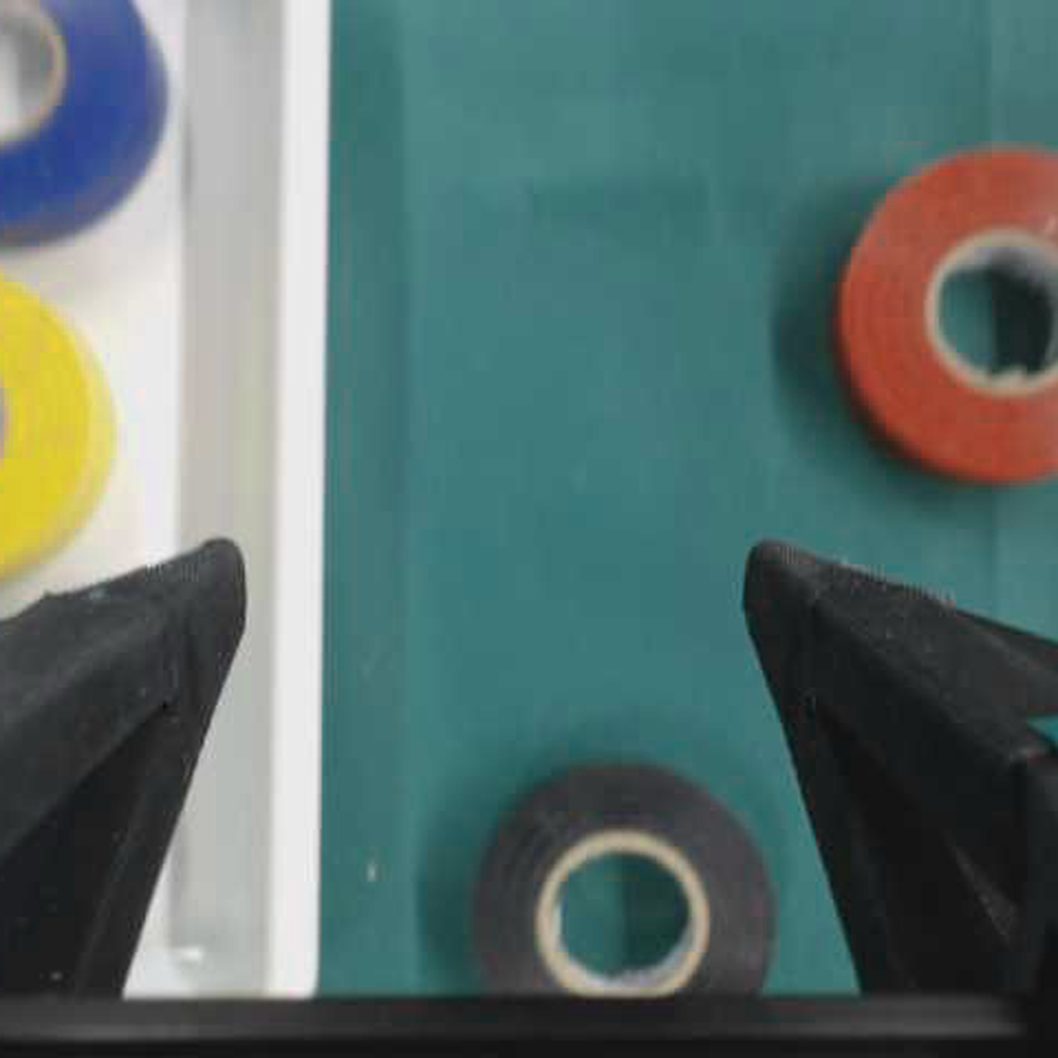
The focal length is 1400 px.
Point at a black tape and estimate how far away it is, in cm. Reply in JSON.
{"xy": [583, 805], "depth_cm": 30.9}
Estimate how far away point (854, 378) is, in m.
0.32
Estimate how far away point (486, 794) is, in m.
0.33
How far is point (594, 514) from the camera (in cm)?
33.3
